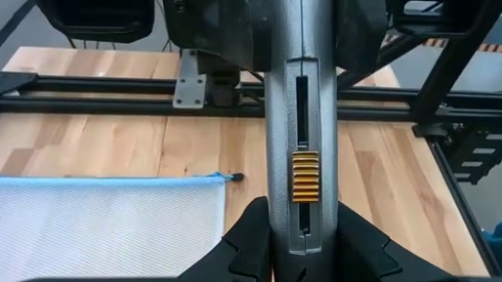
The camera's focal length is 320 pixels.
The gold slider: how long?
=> 0.5 in
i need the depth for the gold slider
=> 3.1 in
